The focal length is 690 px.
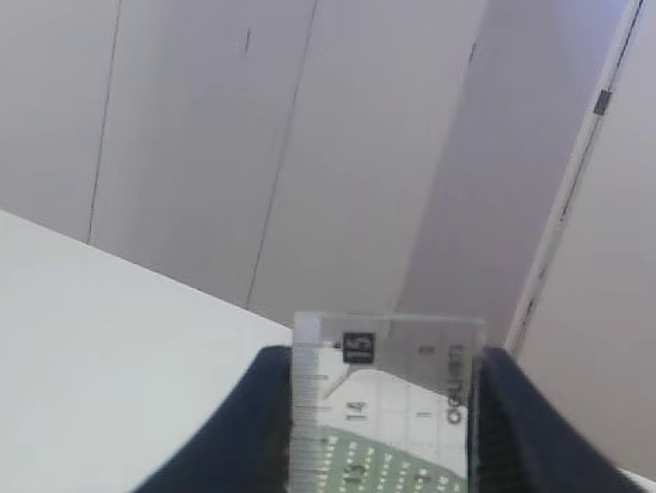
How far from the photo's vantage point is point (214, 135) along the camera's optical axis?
1475 millimetres

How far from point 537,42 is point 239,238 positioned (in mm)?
838

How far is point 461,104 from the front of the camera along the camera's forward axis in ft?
5.127

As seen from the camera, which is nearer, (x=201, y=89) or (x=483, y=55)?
(x=201, y=89)

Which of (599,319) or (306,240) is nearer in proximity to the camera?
(599,319)

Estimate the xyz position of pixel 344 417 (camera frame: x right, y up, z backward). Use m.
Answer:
(0.003, -0.031, -0.125)

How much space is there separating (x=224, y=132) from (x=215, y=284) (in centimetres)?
40.1

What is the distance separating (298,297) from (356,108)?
0.525m

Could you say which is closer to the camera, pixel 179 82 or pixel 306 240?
pixel 179 82

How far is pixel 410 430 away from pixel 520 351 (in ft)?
4.489

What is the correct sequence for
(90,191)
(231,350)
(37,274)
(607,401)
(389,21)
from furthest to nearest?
(389,21) > (607,401) > (90,191) > (37,274) > (231,350)

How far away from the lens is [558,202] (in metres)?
1.320

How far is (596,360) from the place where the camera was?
1.382m

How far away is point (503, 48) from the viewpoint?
144.7cm

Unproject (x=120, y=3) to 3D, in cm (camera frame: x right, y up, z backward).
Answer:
(-32.2, 37.9, -109.0)

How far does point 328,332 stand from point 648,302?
1356 mm

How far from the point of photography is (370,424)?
125 mm

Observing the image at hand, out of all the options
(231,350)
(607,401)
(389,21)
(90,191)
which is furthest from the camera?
(389,21)

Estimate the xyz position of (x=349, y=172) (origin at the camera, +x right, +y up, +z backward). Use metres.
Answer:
(0.052, 0.183, -1.693)

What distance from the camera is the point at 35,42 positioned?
972mm

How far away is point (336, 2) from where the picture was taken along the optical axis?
1.580 m

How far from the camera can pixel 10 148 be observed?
39.49 inches

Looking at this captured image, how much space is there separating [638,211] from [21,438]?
3.726 feet
